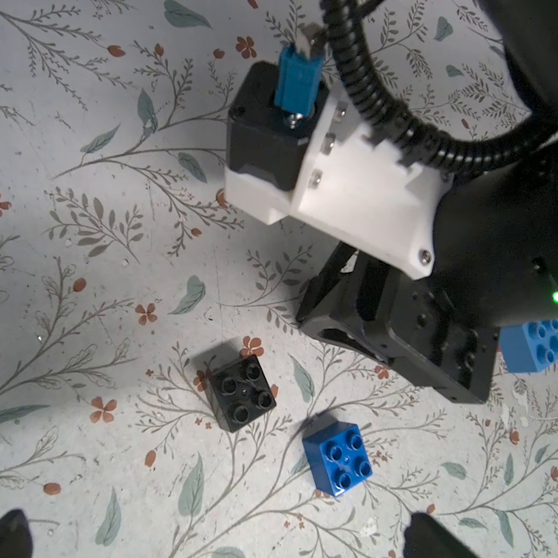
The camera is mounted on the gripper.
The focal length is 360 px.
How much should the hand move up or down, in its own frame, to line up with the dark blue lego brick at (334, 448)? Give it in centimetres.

Down: 7.2 centimeters

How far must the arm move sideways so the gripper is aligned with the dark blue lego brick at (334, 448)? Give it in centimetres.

Right: 6.4 centimeters

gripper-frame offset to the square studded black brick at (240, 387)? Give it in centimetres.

Right: 0.7 centimeters, then down: 3.3 centimeters, then forward: 10.5 centimeters

